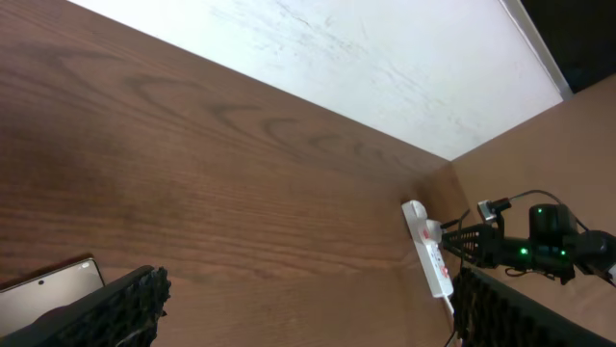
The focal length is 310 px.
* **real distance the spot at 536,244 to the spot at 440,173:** 440 millimetres
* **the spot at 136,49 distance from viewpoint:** 424 millimetres
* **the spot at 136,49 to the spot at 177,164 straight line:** 178 millimetres
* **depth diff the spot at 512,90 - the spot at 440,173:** -198 millimetres
